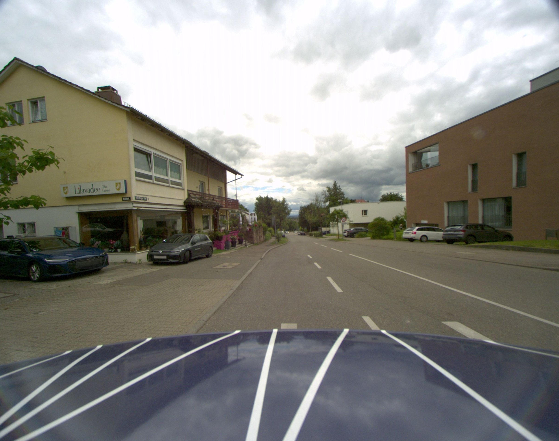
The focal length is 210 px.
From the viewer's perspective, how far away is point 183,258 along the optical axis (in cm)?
978

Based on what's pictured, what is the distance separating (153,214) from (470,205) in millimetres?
25589

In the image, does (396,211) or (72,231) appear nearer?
(72,231)

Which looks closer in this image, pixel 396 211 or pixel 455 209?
pixel 455 209

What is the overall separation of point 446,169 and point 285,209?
18.1 metres

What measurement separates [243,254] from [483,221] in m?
21.1

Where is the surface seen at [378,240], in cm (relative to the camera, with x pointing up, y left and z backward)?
(-217, -1038, -2239)

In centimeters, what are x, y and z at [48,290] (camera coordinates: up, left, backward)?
(-208, 683, -605)

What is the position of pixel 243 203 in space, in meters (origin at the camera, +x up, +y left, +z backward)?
(5.86, 12.91, -73.85)

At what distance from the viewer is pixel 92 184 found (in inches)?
385

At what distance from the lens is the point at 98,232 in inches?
506

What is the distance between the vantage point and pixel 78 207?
10083mm

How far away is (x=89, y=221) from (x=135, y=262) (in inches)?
141

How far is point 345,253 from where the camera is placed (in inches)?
499

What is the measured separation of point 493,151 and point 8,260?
29.5 m

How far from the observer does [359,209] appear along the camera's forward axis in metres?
49.0

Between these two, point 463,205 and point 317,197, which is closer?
point 463,205

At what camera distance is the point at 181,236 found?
36.7 feet

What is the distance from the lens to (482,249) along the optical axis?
11.9 m

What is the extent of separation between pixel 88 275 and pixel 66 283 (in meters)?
0.96

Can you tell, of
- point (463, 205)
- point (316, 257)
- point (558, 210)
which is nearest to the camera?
point (316, 257)

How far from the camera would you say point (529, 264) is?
792 centimetres

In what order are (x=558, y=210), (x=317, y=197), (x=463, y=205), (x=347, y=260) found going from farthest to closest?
(x=317, y=197), (x=463, y=205), (x=558, y=210), (x=347, y=260)
